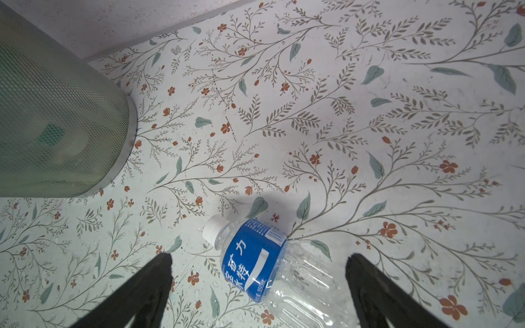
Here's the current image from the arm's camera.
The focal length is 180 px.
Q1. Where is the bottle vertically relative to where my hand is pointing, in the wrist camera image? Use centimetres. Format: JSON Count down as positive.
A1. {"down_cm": 7.2}

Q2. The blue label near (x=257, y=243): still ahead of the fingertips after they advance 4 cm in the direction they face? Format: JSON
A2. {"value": true}

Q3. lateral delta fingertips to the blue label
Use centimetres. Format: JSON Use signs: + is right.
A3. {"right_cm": -0.3}

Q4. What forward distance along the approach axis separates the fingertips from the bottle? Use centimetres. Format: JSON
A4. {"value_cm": 4.5}

